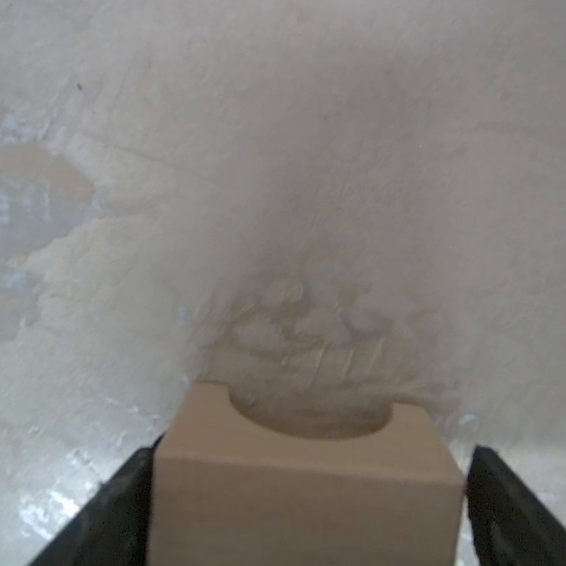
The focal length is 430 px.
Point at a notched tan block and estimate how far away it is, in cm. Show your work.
Location: (290, 523)
Edge pixels: (153, 490), (460, 514)
Apparent size = sqrt((460 - 153)**2 + (514 - 490)**2) = 308 px
True size ~ 5.7 cm
Distance from the camera = focal length * true size / apparent size = 430 * 5.7 / 308 = 8.0 cm
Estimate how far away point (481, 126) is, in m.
0.106
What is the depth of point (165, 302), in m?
0.107
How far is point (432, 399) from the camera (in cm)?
11.2
